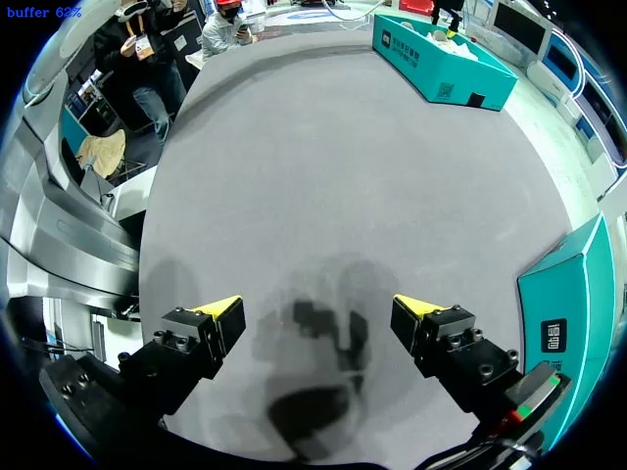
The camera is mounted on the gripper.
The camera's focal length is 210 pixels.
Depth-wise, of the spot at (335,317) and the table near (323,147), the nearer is the spot at (335,317).
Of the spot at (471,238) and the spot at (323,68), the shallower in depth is the spot at (471,238).
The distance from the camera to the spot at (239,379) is 19.5 cm.
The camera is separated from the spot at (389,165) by 29.7 cm.
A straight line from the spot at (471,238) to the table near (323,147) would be 27.0 cm long.
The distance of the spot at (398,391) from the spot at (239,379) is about 19.8 cm.
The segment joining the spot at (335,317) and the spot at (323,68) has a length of 56.2 cm.
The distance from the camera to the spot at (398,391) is 17.8 cm.
